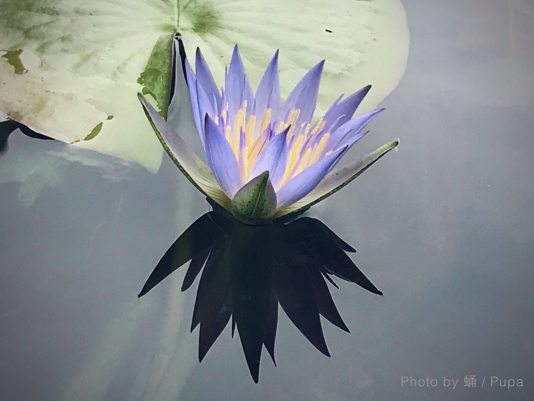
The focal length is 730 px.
- What's the depth of the purple petal at (194, 100) in this frame? (Unit: cm)
- About 35.4 centimetres from the camera.
- What's the depth of the water lily flower in this frame? (Unit: cm)
- About 35.1 centimetres from the camera.
- What's the depth of the green sepal at (255, 201) in this frame? (Unit: cm)
- About 34.9 centimetres from the camera.
- What's the depth of pixel (399, 84) in this frame? (Unit: cm)
- About 45.3 centimetres from the camera.
